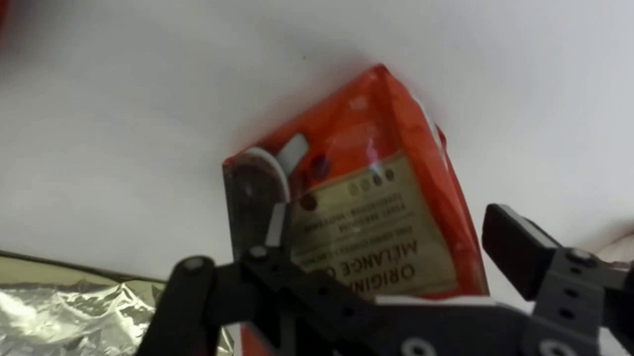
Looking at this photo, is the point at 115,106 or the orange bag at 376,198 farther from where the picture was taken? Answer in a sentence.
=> From the camera's viewpoint, the farther of the point at 115,106 and the orange bag at 376,198 is the point at 115,106.
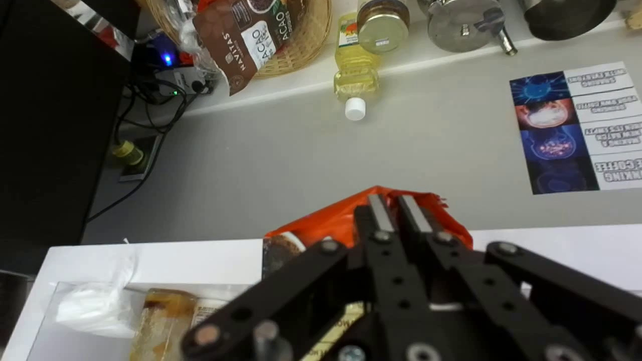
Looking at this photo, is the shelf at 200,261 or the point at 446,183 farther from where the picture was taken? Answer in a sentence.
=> From the camera's viewpoint, the farther of the shelf at 200,261 and the point at 446,183 is the point at 446,183.
